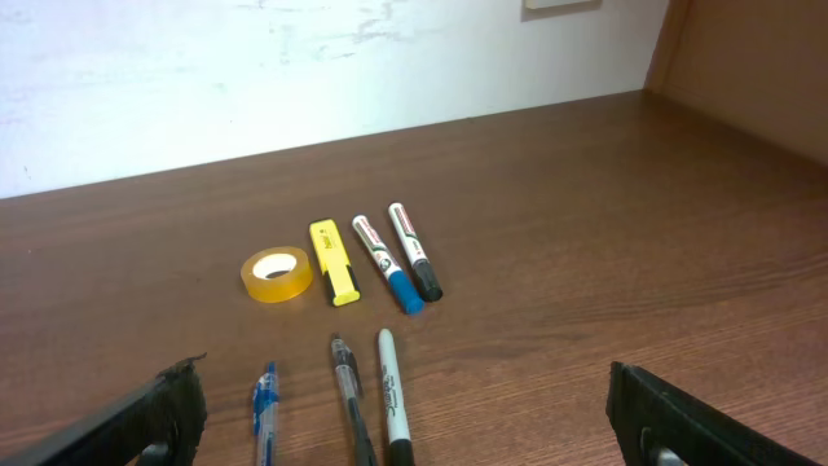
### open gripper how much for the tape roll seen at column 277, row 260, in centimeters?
5.4

